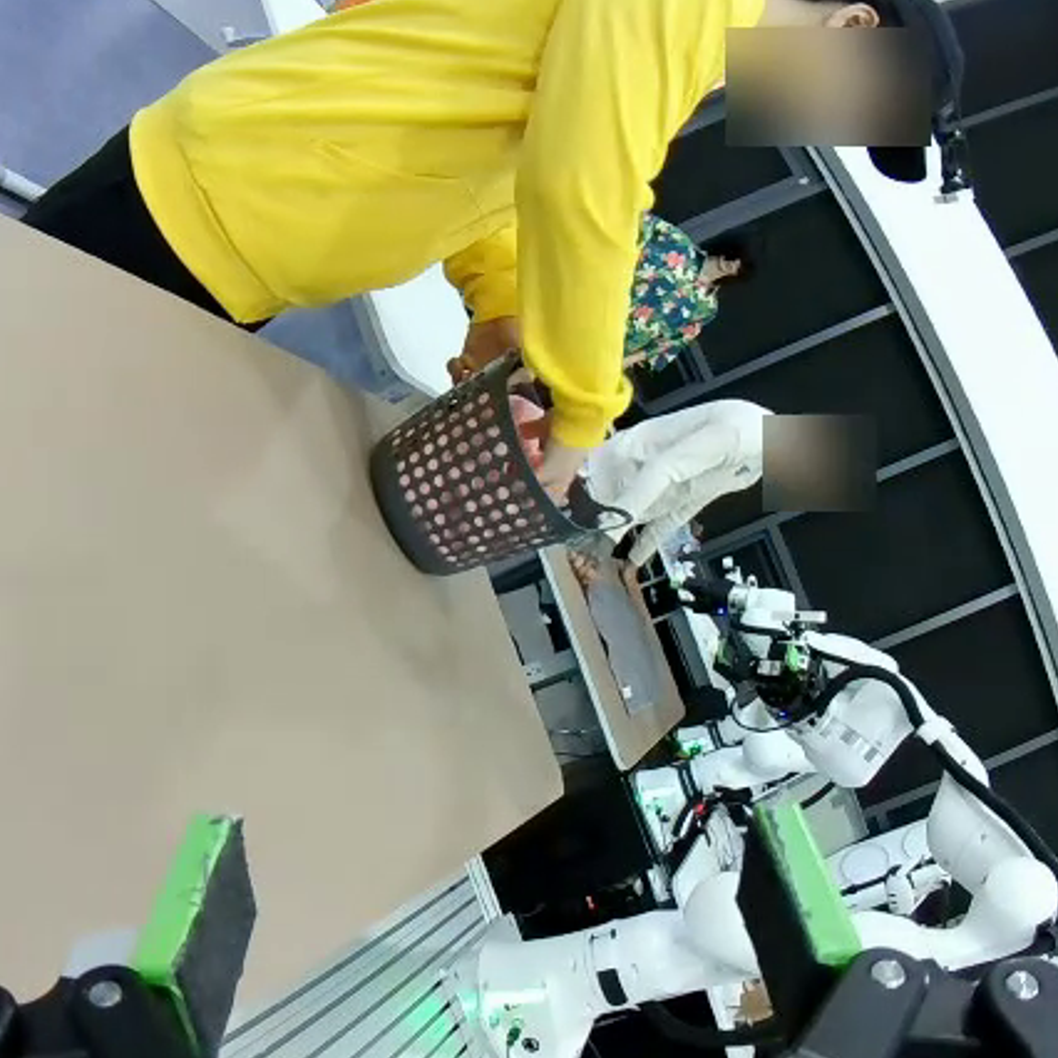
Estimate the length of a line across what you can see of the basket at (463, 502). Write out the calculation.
Real size ≈ 20.4 cm
Edge pixels: (432, 401), (509, 557)
Apparent size = √((509 − 432)² + (557 − 401)²) = 174 px
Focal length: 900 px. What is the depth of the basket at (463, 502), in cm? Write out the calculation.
Depth = focal length × real size / apparent size = 900 × 20.4 / 174 = 105.5 cm
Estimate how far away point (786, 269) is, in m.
4.89
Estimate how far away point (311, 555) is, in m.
0.85
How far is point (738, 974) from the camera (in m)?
0.98
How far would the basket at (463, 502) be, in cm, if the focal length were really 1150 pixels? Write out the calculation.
Depth = focal length × real size / apparent size = 1150 × 20.4 / 174 = 134.8 cm
